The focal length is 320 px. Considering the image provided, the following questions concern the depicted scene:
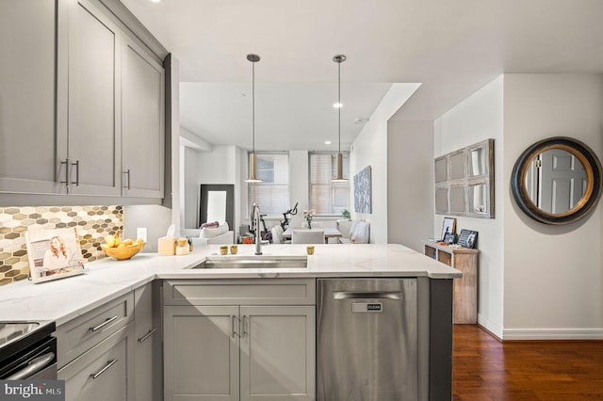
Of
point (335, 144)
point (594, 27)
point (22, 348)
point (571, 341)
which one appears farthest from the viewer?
point (335, 144)

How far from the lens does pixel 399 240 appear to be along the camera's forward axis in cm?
457

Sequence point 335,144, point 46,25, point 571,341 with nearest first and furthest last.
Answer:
point 46,25, point 571,341, point 335,144

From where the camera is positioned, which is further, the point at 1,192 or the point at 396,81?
the point at 396,81

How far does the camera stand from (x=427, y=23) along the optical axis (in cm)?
214

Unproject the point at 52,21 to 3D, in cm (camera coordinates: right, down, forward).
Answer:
(-111, -80, 143)

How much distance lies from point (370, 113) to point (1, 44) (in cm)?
478

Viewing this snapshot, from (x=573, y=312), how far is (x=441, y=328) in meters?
2.07

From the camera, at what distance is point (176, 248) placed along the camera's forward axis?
244cm

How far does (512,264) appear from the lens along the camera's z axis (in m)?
3.00

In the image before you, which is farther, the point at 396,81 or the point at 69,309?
the point at 396,81

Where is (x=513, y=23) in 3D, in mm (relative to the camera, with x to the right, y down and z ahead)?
(1412, -1186, 2154)

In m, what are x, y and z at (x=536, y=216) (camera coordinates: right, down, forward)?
(2.14, 0.15, 2.94)

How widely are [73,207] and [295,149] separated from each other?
6.82 m

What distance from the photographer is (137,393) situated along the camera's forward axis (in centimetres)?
168

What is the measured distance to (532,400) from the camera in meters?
2.12

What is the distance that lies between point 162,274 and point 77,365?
2.11 ft

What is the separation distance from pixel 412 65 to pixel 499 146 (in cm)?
117

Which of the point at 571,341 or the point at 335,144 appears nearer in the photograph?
the point at 571,341

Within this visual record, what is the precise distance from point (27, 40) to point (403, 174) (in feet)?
13.7

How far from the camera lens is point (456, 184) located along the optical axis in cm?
384

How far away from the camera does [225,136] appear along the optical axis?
284 inches

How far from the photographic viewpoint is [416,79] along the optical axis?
309 centimetres
